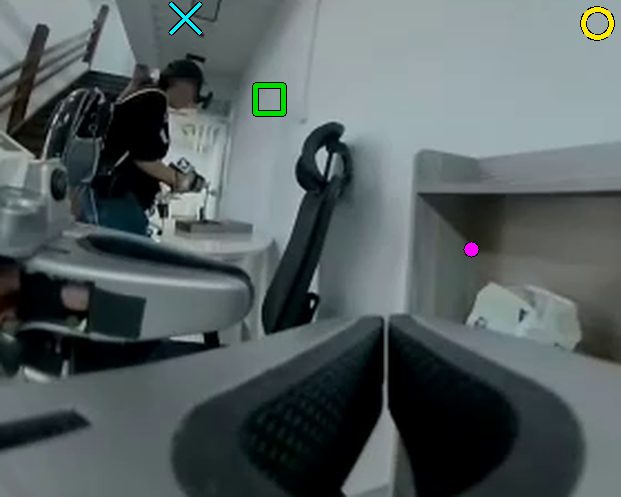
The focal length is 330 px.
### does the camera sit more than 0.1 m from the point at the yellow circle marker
Yes.

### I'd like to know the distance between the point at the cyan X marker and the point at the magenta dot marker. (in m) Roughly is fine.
Roughly 3.3 m.

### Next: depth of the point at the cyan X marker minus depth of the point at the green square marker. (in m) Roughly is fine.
Roughly 0.5 m.

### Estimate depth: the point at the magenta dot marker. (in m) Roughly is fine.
Roughly 0.5 m.

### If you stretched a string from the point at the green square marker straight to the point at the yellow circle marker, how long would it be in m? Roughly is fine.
Roughly 2.1 m.

